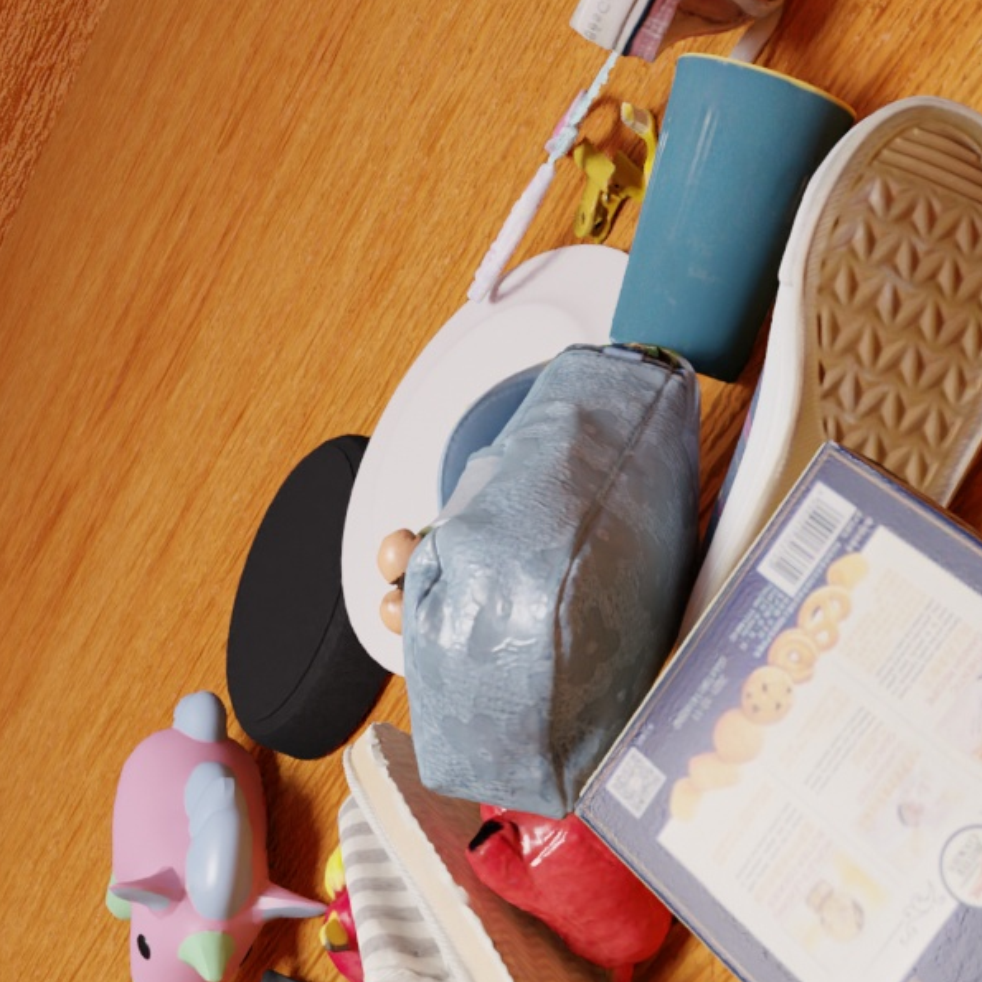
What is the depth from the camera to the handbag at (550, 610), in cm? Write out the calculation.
Opposite edges: (616, 344), (481, 803)
Physical span across the line of sight ≈ 18.0 cm
Span in the image = √((616 - 481)² + (803 - 344)²) = 478 px
Focal length ≈ 1510 px
Depth = focal length · physical span / span in the image = 1510 · 18.0 / 478 = 56.9 cm
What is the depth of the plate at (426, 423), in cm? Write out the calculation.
Opposite edges: (605, 246), (360, 646)
Physical span across the line of sight ≈ 23.8 cm
Span in the image = √((605 - 360)² + (646 - 246)²) = 469 px
Depth = focal length · physical span / span in the image = 1510 · 23.8 / 469 = 76.6 cm
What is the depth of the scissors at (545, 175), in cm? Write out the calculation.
Opposite edges: (609, 55), (474, 303)
Physical span across the line of sight ≈ 14.5 cm
Span in the image = √((609 - 474)² + (303 - 55)²) = 282 px
Depth = focal length · physical span / span in the image = 1510 · 14.5 / 282 = 77.6 cm
